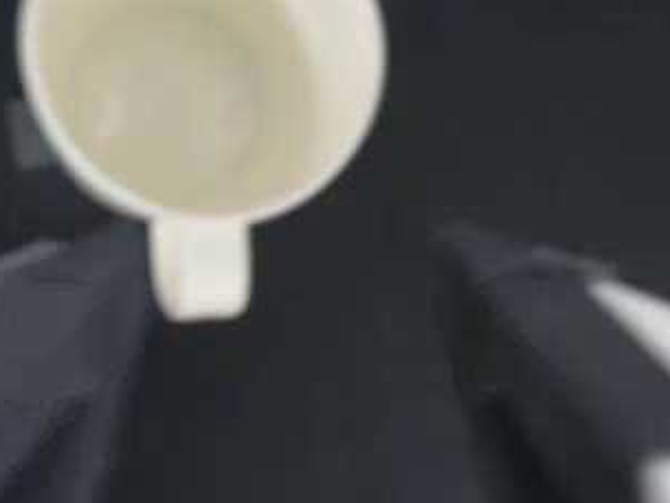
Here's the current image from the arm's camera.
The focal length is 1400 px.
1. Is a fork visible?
No
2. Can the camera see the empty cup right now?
Yes
